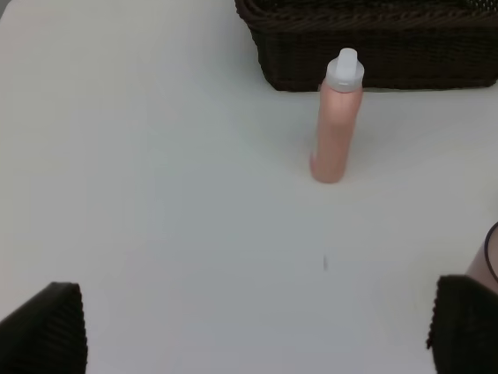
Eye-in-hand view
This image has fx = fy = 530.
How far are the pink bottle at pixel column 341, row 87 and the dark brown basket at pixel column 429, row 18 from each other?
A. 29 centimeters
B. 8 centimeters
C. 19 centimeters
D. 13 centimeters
D
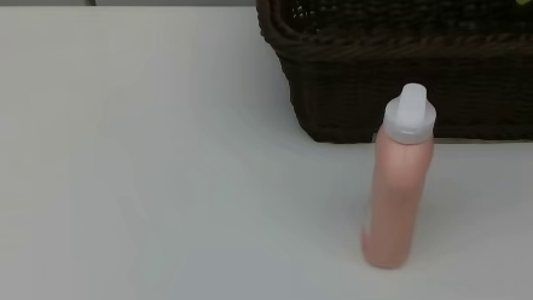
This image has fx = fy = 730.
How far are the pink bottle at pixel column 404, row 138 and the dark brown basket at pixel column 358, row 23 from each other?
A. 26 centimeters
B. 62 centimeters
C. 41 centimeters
A
